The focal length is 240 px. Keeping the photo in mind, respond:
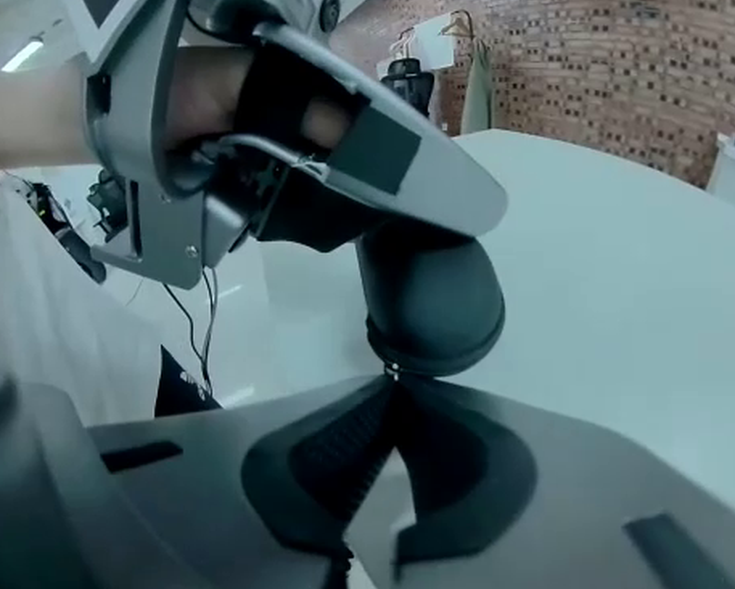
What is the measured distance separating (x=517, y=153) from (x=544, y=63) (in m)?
2.00

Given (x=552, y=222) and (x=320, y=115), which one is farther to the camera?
(x=552, y=222)

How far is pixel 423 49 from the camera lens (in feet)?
5.05

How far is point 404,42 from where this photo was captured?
5.178 ft

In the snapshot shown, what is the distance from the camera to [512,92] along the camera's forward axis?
1473 millimetres

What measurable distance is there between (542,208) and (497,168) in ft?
0.45

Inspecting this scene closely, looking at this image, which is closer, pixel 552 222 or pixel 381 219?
pixel 381 219

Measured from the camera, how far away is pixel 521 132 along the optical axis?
1.64 metres

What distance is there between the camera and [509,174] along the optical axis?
11.51 inches

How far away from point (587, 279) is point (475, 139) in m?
0.46

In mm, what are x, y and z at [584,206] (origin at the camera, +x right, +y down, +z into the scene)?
(250, -94, 205)

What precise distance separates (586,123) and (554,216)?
2035 mm

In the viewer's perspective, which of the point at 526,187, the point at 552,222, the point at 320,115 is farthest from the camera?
the point at 526,187

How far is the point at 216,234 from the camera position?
11.9 cm

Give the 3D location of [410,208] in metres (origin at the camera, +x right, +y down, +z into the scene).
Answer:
(0.019, -0.038, 0.101)

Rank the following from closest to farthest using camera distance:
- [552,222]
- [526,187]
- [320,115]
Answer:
[320,115] < [552,222] < [526,187]

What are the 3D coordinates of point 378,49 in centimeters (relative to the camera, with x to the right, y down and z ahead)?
(7.3, -365.0, 255.9)

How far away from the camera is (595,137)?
1.10 meters

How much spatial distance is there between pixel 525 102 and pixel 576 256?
235.2 cm

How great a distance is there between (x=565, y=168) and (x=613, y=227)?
179 mm

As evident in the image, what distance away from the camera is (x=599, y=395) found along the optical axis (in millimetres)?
98

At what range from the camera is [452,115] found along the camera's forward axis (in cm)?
218.8

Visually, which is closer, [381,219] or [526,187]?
[381,219]
